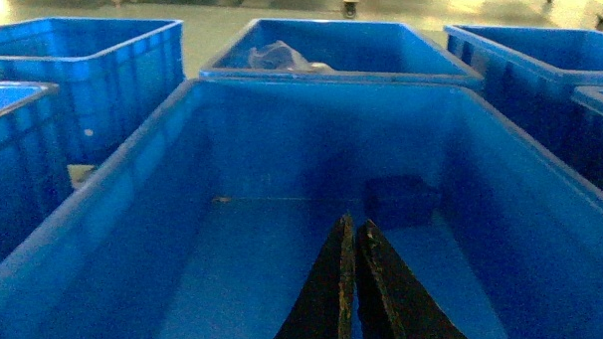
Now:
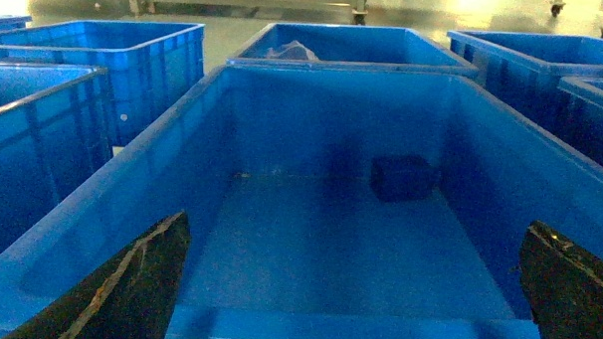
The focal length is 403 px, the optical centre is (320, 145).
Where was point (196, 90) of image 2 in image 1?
[158, 116]
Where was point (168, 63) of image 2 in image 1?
[140, 67]
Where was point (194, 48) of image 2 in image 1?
[171, 48]
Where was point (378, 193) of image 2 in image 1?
[372, 220]
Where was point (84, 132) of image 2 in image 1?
[30, 163]
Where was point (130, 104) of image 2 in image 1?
[96, 118]
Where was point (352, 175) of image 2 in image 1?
[343, 197]
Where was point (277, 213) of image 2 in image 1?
[258, 247]
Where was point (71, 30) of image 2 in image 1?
[34, 29]
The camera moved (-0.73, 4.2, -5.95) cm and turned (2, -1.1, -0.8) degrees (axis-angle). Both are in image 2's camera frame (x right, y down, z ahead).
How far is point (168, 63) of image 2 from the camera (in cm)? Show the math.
Match in image 1: (140, 67)
Lens distortion: small
Without the rotation = (140, 67) rotated by (-2, 1.1, 0.8) degrees = (151, 80)
Disparity in x = 151 − 168 = -17 px
Pixels from centre = 151 − 320 = -169 px
Depth = (focal length × move right − pixels from centre × move ahead) ÷ disparity = (403 × (-0.73) − (-169) × (-5.95)) ÷ (-17) = (-294.19 − 1005.55) ÷ (-17) = -1299.74 ÷ (-17) = 76.5 cm
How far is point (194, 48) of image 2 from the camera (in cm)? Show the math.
Match in image 1: (171, 48)
Lens distortion: small
Without the rotation = (171, 48) rotated by (-2, 1.1, 0.8) degrees = (182, 61)
Disparity in y = 61 − 48 = 13 px
Pixels from centre = 61 − 145 = -84 px
Depth = (focal length × move down − pixels from centre × move ahead) ÷ disparity = (403 × 4.2 − (-84) × (-5.95)) ÷ 13 = (1692.6 − 499.8) ÷ 13 = 1192.8 ÷ 13 = 91.8 cm
